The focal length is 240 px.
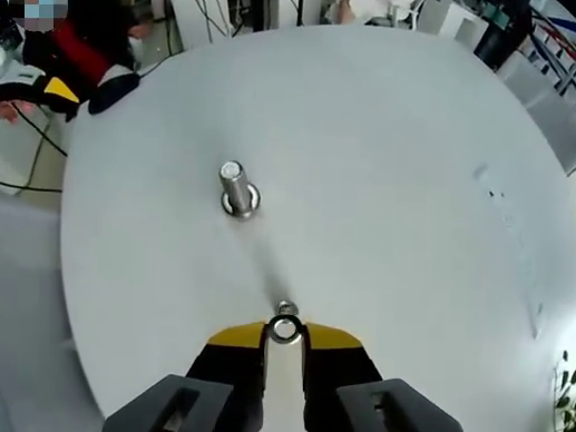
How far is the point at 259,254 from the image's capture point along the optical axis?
212 mm

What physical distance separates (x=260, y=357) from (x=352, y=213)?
18.4 centimetres

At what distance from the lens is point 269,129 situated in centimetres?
26.8

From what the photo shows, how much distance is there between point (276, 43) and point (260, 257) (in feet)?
1.274

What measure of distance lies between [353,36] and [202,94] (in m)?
0.362

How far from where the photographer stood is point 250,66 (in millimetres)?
323

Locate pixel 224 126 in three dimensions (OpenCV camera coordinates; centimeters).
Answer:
(-7.7, -11.1, 26.8)

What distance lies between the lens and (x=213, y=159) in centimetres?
24.8

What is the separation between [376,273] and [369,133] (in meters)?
0.173

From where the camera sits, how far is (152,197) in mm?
228

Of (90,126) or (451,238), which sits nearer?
(451,238)

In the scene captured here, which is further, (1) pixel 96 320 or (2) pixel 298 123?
(2) pixel 298 123

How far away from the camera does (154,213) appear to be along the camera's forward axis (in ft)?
0.727

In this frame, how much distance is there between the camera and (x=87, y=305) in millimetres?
177

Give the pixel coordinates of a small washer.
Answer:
(286, 330)

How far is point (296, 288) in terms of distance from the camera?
201 mm

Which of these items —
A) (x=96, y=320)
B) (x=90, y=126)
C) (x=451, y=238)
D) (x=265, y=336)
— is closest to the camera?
(x=265, y=336)

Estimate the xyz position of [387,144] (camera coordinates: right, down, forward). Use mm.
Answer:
(125, -90, 270)
